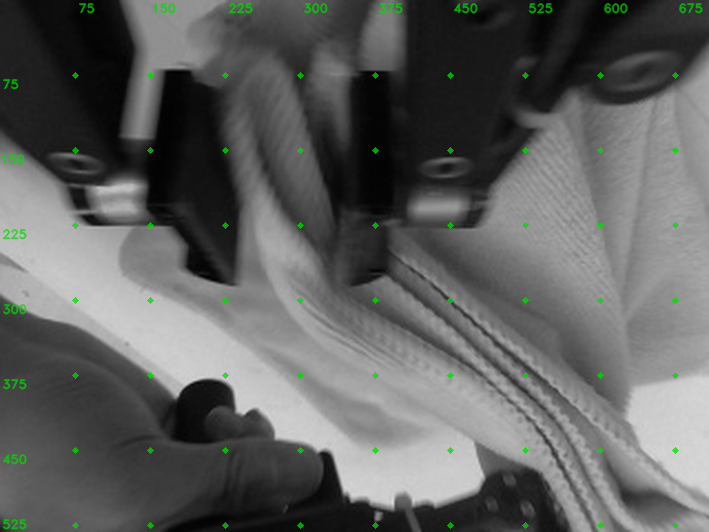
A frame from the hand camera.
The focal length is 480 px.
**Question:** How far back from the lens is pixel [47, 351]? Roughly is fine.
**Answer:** Roughly 0.15 m.

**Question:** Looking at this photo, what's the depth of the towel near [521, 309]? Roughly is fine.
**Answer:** 0.12 m or so.

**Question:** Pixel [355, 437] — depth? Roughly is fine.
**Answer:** It's about 0.28 m away.

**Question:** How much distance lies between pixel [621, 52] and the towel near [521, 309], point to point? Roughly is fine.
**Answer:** 0.08 m or so.

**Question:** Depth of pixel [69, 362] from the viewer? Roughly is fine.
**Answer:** Approximately 0.15 m.

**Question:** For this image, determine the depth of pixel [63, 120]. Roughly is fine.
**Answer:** 0.06 m from the camera.

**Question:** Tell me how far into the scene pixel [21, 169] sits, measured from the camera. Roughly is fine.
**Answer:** It's roughly 0.25 m from the lens.

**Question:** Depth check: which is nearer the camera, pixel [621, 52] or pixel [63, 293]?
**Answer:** Looks like pixel [621, 52].

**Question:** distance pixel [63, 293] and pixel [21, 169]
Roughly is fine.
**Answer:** Just about 0.09 m.

